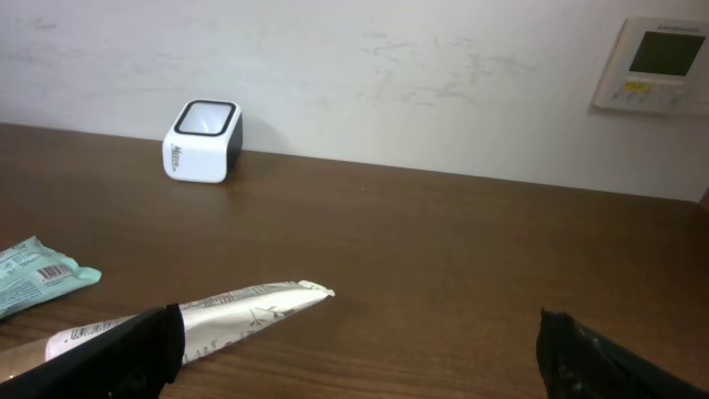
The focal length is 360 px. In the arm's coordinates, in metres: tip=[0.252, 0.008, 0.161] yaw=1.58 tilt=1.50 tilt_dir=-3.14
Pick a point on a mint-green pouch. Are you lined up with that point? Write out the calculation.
Mint-green pouch: pixel (42, 275)
Where the gripper would land if lowered vertically: below the picture
Gap right in the picture ≈ -0.253 m
Gap up in the picture ≈ 0.163 m
Picture right, in the arm's axes = (cos(yaw), sin(yaw)) = (cos(1.58), sin(1.58)) = (-0.009, 1.000)
Picture up, in the arm's axes = (-sin(yaw), cos(yaw)) = (-1.000, -0.009)
Move = gap right · picture right + gap up · picture up = -0.253 · (-0.009, 1.000) + 0.163 · (-1.000, -0.009) = (-0.161, -0.254) m
Target = tip + move = (0.252, 0.008) + (-0.161, -0.254) = (0.091, -0.246) m
Distance to move = √((-0.161)² + (-0.254)²) = 0.301 m
Lined up (within 0.02 m)? 0.301 ≥ 0.02, so no
